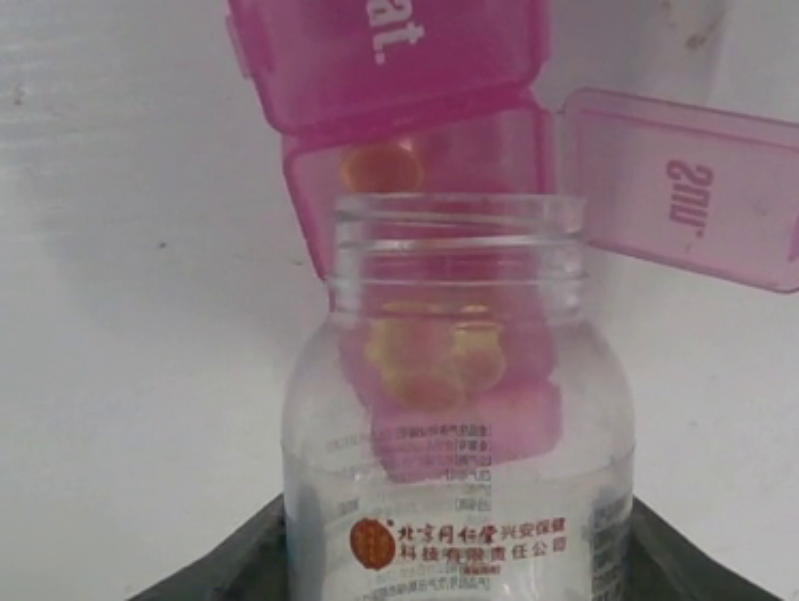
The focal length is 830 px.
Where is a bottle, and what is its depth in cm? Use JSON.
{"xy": [458, 430], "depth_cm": 10.2}
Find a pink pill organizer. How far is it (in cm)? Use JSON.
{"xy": [387, 24], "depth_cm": 10.3}
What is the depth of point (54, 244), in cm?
14.5
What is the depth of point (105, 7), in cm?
11.7
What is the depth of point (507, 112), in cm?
11.7
